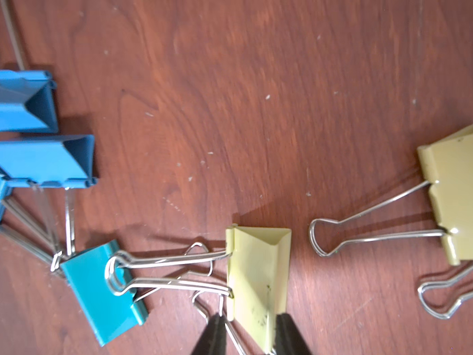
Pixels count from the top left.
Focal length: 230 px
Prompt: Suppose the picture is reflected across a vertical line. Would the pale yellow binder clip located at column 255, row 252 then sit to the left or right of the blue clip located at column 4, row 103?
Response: left

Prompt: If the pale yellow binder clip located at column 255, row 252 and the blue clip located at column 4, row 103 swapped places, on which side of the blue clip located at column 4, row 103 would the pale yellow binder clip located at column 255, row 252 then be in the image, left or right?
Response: left

